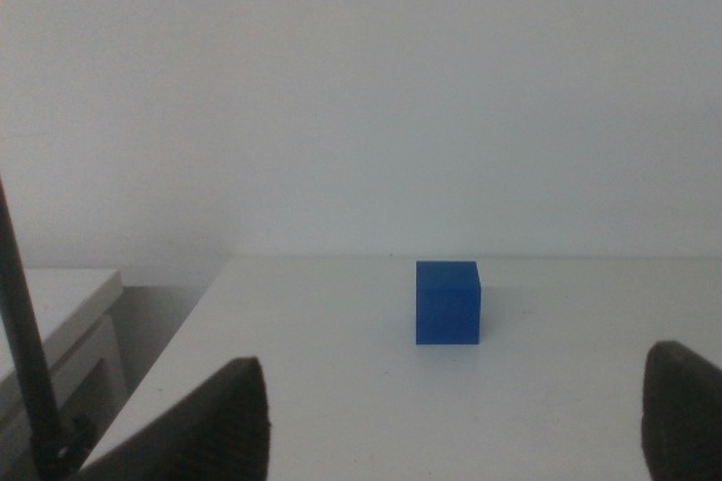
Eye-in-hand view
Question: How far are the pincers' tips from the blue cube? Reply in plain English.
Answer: 0.360 meters from the fingertips.

